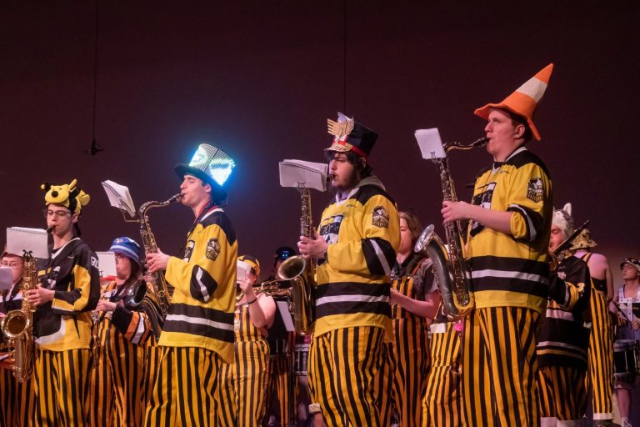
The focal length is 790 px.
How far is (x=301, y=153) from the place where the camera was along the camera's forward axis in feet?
33.2

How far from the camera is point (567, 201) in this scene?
884 centimetres

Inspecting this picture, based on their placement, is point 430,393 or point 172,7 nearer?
point 430,393

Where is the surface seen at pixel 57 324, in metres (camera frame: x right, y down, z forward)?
(-1.89, 0.80, 5.69)

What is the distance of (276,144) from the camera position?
10.2 m

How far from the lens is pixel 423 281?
233 inches

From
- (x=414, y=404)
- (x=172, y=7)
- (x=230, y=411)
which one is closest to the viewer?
(x=230, y=411)

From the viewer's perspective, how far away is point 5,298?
6586mm

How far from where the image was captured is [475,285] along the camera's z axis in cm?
401

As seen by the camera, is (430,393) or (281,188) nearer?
(430,393)

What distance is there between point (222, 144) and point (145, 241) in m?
5.09

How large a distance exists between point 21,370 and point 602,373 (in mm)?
4382

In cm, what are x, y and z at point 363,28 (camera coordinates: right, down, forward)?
(55, -232, 994)

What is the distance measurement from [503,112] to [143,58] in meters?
7.80

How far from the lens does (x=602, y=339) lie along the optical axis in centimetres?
621

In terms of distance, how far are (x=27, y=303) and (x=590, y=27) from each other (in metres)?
6.60

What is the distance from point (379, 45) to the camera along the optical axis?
983cm

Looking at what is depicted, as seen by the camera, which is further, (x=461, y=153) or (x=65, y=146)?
(x=65, y=146)

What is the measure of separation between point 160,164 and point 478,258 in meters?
7.35

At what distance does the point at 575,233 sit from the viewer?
544 centimetres

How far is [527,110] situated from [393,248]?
104cm

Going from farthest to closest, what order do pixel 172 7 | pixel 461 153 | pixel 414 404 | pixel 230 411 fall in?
pixel 172 7
pixel 461 153
pixel 414 404
pixel 230 411

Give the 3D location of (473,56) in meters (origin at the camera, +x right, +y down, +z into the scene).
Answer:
(1.81, -1.85, 9.30)
